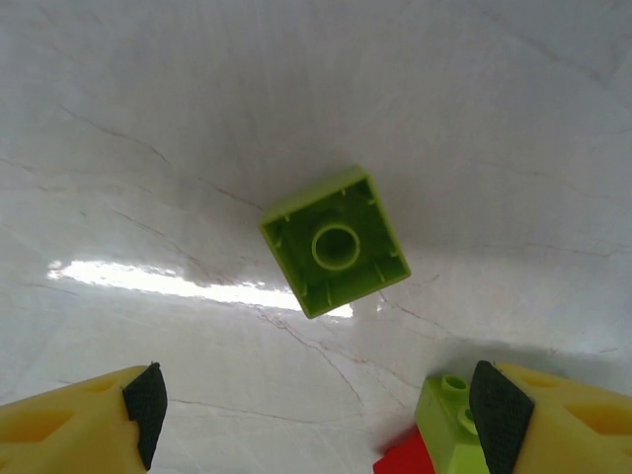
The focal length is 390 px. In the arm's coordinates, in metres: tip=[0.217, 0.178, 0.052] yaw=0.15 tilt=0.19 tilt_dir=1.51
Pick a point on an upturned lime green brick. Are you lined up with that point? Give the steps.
Upturned lime green brick: pixel (336, 242)
Where the gripper would land: (311, 305)
Gap right in the image ≈ 0.007 m
Gap up in the image ≈ 0.027 m
Image right, in the arm's axes = (cos(yaw), sin(yaw)) = (cos(0.15), sin(0.15)) = (0.989, 0.149)
Image up, in the arm's axes = (-sin(yaw), cos(yaw)) = (-0.149, 0.989)
Move = gap right × image right + gap up × image up = 0.007 × (0.989, 0.149) + 0.027 × (-0.149, 0.989) = (0.003, 0.028) m
Goal = tip + move = (0.217, 0.178) + (0.003, 0.028) = (0.220, 0.206) m
Distance to move = √(0.003² + 0.028²) = 0.028 m
Lined up (within 0.02 m)? 0.028 ≥ 0.02, so no
